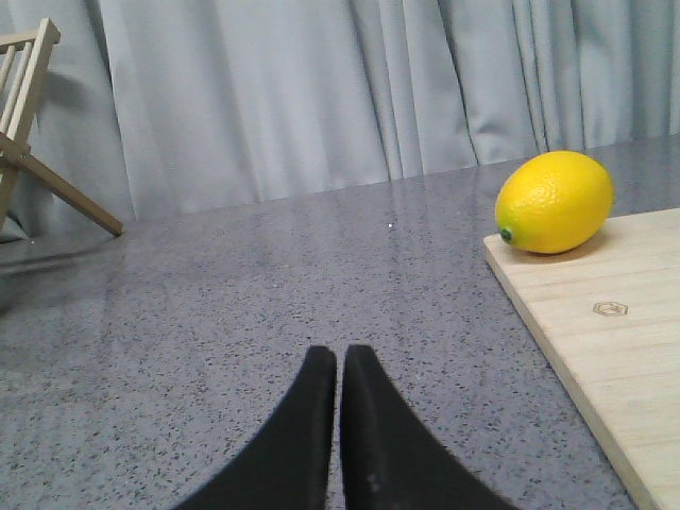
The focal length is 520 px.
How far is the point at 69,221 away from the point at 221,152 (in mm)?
251

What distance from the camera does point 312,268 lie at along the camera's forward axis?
470mm

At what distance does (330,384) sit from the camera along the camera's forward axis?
9.4 centimetres

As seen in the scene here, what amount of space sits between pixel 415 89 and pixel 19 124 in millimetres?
460

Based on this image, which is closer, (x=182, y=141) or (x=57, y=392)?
(x=57, y=392)

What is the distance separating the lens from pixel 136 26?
0.660 m

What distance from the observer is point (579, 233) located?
342 mm

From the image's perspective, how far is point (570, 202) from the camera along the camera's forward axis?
333mm

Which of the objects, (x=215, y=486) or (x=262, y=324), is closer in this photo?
(x=215, y=486)

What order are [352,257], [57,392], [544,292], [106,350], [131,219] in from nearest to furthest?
[544,292] < [57,392] < [106,350] < [352,257] < [131,219]

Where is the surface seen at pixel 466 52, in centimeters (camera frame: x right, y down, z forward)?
(16.5, -23.7, 69.0)

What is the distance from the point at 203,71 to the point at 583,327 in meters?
0.584

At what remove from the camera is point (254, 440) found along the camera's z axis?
77mm

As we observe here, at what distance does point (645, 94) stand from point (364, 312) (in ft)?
1.849

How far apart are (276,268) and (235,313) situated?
3.41 inches

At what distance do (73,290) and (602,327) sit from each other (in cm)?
47.7

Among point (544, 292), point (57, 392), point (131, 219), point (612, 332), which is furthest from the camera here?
point (131, 219)

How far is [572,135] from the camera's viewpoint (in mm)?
720

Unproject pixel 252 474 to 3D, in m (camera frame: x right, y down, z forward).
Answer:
(-0.011, 0.031, 0.068)

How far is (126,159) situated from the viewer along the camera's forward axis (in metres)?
0.726

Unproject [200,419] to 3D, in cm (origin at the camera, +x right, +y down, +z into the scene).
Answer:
(-7.7, 10.1, 28.8)

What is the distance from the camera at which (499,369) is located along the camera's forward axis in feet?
0.923

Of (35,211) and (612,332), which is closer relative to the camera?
(612,332)
